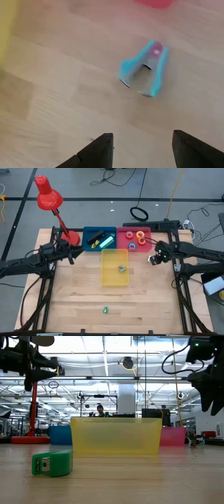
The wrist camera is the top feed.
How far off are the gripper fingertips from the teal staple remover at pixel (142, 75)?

around 95 mm

